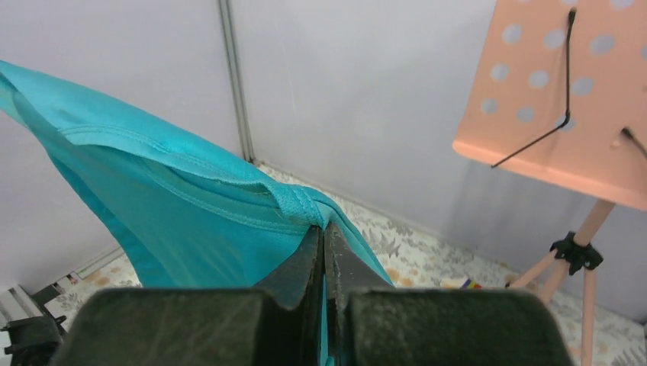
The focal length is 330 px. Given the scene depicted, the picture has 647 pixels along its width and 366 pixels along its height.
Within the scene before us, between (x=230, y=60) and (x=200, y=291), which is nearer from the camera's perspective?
(x=200, y=291)

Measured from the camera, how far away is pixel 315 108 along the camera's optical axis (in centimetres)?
94.8

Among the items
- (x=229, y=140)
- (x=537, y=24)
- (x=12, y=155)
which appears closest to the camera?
(x=537, y=24)

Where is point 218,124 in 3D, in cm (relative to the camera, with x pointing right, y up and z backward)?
(-35.5, 20.5, -108.2)

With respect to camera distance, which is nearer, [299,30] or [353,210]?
[299,30]

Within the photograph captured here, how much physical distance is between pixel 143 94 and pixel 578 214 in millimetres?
1056

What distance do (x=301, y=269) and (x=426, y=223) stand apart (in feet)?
2.893

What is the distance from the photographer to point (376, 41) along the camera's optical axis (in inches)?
29.34

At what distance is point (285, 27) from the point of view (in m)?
0.871

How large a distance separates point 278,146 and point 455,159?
0.589 metres

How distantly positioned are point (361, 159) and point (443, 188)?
23.9 centimetres

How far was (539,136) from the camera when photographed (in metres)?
0.397

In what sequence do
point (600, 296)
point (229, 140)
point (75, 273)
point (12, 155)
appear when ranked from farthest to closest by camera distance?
point (229, 140)
point (75, 273)
point (600, 296)
point (12, 155)

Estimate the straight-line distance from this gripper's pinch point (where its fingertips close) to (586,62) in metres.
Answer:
0.372

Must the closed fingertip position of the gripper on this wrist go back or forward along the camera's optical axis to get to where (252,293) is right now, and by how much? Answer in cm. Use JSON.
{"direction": "back", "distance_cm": 11.5}

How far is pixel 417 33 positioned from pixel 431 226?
0.496 meters

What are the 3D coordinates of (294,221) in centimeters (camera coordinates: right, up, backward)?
(-1.5, -1.6, -14.9)

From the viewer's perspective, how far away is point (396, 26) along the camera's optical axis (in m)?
0.703

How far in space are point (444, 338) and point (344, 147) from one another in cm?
93.4

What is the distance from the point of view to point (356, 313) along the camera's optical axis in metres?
0.034

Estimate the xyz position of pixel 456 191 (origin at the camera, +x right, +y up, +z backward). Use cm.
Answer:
(32.2, -1.2, -81.7)

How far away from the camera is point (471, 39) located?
2.073ft

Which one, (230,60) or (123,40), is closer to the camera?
(123,40)

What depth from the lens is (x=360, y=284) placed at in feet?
0.255

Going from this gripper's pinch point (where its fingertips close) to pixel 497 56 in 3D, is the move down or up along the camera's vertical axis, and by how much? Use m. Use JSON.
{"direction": "up", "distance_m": 0.175}

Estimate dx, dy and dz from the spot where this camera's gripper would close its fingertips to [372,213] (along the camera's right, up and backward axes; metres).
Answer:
(0.137, -0.062, -0.832)

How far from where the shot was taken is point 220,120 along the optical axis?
1085 mm
